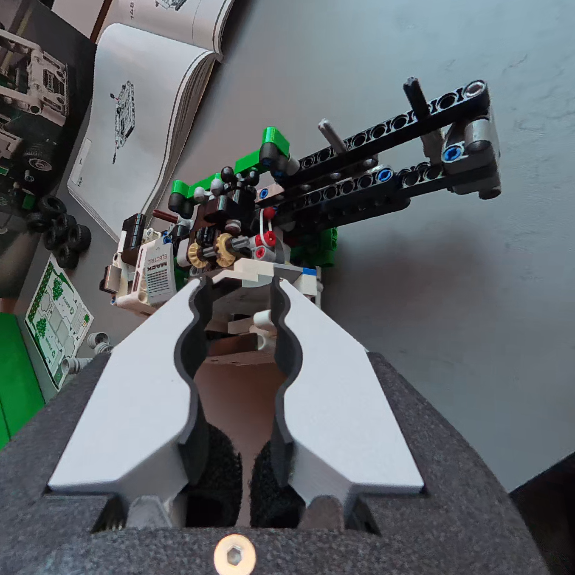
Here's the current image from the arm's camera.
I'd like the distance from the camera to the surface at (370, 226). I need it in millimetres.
217 millimetres

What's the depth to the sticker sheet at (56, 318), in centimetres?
39.6 centimetres

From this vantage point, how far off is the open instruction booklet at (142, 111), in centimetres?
32.5 centimetres

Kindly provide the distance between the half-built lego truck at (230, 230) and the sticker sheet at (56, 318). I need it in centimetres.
36.1 centimetres

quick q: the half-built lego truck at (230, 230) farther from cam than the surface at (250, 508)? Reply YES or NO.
NO

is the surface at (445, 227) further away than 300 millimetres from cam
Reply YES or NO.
NO

